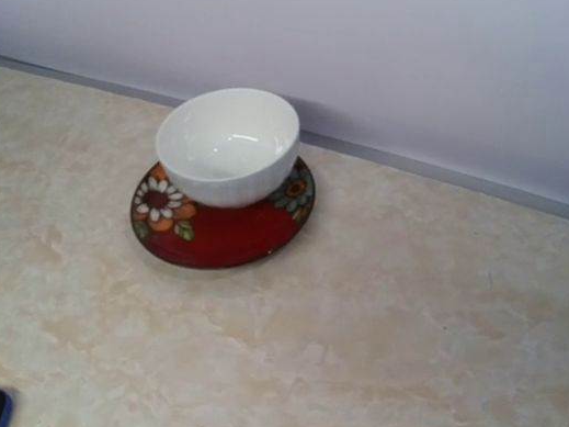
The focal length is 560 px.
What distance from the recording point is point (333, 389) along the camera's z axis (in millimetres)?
367

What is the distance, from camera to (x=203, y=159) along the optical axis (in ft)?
1.579

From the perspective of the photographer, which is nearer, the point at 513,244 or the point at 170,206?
the point at 513,244

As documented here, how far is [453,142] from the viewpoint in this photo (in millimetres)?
499

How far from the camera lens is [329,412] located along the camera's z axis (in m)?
0.356

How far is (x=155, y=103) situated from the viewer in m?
0.612

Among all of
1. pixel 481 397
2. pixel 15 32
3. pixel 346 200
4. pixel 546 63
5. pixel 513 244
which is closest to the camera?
pixel 481 397

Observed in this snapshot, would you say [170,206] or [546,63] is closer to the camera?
[546,63]

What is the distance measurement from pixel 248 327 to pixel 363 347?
8.5 centimetres

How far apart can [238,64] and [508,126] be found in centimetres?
27.1

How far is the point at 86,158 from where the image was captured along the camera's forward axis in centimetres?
55.8

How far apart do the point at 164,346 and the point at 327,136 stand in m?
0.278

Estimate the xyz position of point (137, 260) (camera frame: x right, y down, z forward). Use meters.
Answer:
(-0.123, 0.039, 0.459)

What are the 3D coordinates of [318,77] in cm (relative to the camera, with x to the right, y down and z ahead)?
(3.2, -12.9, 52.3)

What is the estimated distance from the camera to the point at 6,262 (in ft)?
1.539

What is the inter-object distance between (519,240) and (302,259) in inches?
7.04

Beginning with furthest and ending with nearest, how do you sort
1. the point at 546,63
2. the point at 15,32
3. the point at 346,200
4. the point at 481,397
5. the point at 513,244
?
the point at 15,32 > the point at 346,200 > the point at 513,244 > the point at 546,63 > the point at 481,397

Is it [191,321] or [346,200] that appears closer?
[191,321]

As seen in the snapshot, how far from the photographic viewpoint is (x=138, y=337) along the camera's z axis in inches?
16.02

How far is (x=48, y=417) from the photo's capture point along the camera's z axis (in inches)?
14.38

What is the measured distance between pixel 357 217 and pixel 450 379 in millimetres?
161

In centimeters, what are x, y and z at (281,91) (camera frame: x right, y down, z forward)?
(-0.3, -12.3, 56.0)

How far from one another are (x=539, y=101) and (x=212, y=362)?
327 mm
